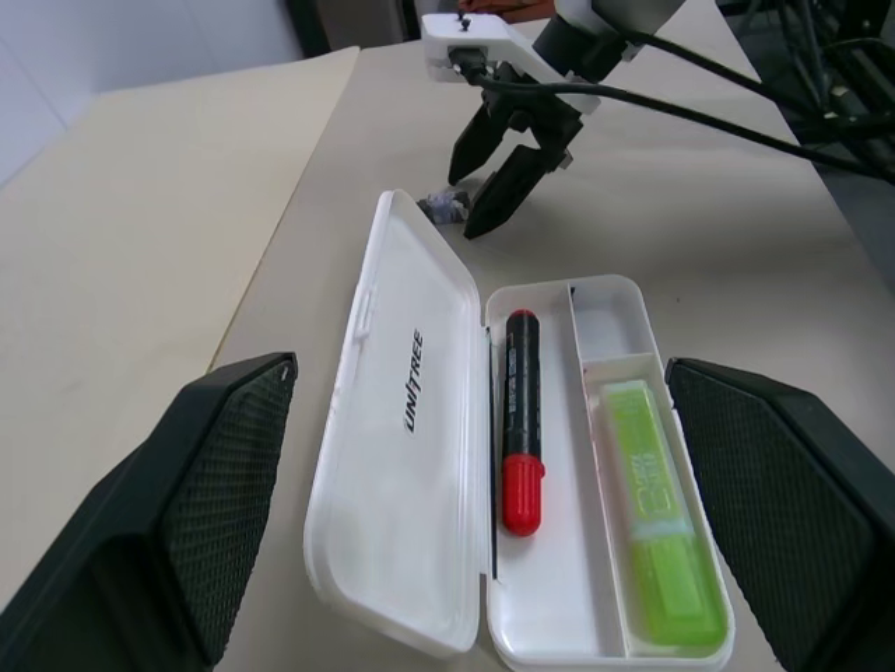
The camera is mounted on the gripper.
Q1. Measuring how far the red marker at (523, 469) is from the green marker at (681, 609), with the tape's end hooked on the red marker at (523, 469), which way does the tape run across the photo: right or left?
A1. right

Q2. Working rightmost-first in the camera view, which should be grasped before the other, the green marker at (681, 609) or the lid?
A2. the green marker

Q3. Calling sorted(objects, key=lambda o: o.y) on pixel coordinates with y pointing down, which is last, the red marker at (523, 469) or the green marker at (681, 609)?
A3. the green marker

